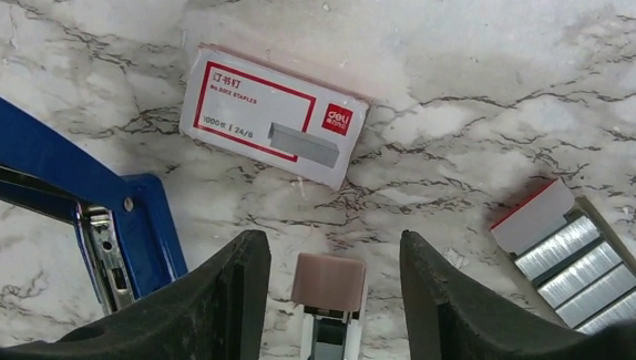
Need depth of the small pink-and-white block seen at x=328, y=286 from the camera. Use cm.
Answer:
Approximately 14.5 cm.
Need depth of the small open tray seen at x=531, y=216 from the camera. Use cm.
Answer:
Approximately 18.6 cm.
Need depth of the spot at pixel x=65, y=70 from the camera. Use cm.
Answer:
Approximately 21.0 cm.
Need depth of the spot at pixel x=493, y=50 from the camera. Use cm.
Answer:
Approximately 18.0 cm.
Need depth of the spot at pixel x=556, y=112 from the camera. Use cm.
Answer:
Approximately 18.3 cm.
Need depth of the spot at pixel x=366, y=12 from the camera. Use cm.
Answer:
Approximately 18.3 cm.
